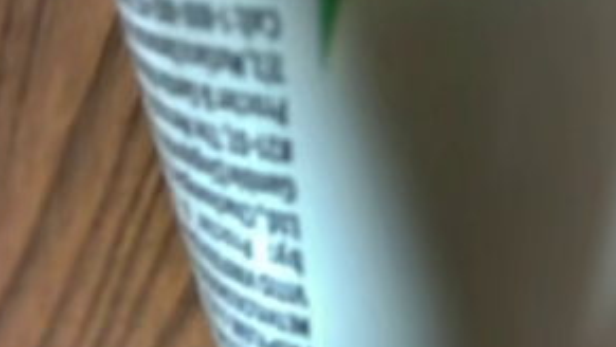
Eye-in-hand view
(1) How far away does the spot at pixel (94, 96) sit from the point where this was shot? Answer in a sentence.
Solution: From the viewpoint of this photo, the spot at pixel (94, 96) is 0.121 meters away.
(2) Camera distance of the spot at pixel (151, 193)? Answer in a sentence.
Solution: The range from the camera to the spot at pixel (151, 193) is 0.125 meters.
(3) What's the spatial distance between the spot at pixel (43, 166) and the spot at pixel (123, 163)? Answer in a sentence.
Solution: The spot at pixel (43, 166) and the spot at pixel (123, 163) sit about 0.018 meters from each other.
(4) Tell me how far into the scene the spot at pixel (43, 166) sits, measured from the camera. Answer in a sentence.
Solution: The z-distance from the camera to the spot at pixel (43, 166) is 0.133 meters.
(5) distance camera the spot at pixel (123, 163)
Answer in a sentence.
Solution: The image puts the spot at pixel (123, 163) at a depth of 0.125 meters.
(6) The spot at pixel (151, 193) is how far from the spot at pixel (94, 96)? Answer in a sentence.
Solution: In the real scene, the spot at pixel (94, 96) and the spot at pixel (151, 193) are separated by 0.019 meters, point to point.
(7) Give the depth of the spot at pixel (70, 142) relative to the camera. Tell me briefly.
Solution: The spot at pixel (70, 142) sits 0.128 meters from the camera.
